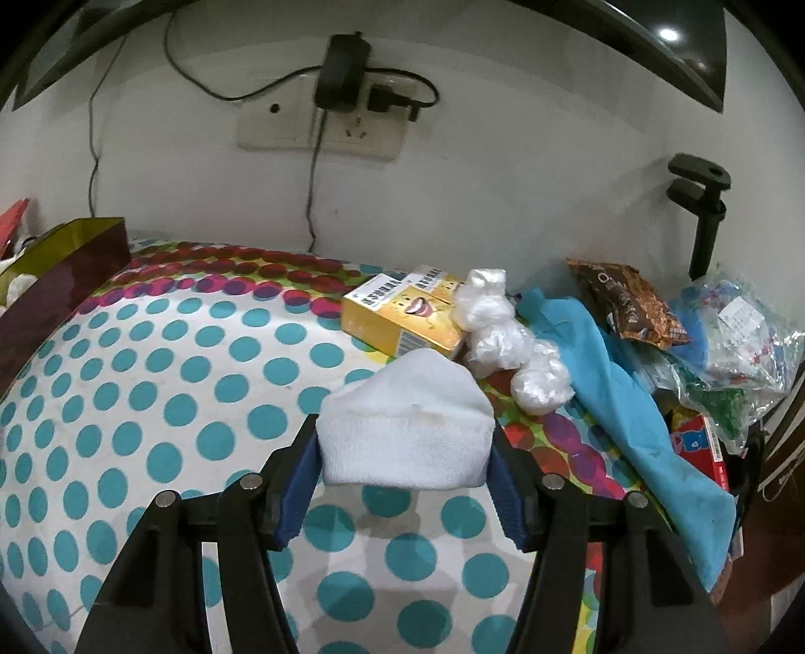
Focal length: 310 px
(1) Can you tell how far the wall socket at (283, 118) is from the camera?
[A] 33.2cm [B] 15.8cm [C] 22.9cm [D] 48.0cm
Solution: [C]
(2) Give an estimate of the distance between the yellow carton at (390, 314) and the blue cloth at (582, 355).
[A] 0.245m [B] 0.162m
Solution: [B]
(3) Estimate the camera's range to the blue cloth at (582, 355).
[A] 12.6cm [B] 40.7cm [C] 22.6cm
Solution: [C]
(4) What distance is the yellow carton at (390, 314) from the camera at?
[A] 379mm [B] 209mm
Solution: [B]
